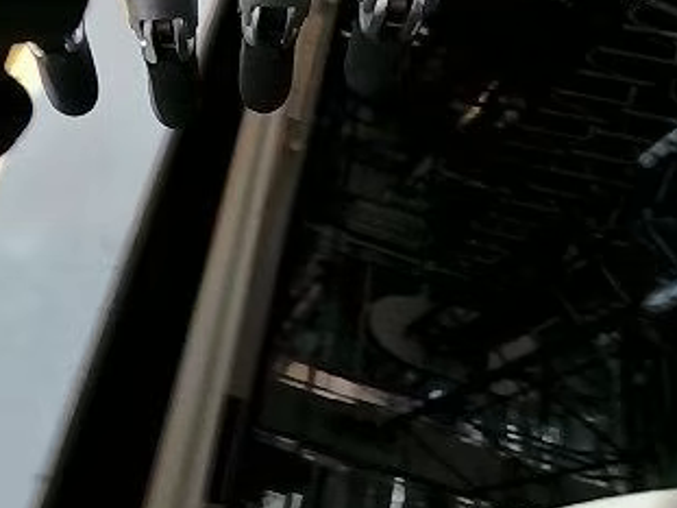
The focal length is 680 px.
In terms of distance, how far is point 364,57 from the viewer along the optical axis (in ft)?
0.570

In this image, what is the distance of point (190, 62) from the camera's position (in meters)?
0.174

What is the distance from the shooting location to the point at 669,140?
0.330 m

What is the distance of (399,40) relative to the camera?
0.549 ft
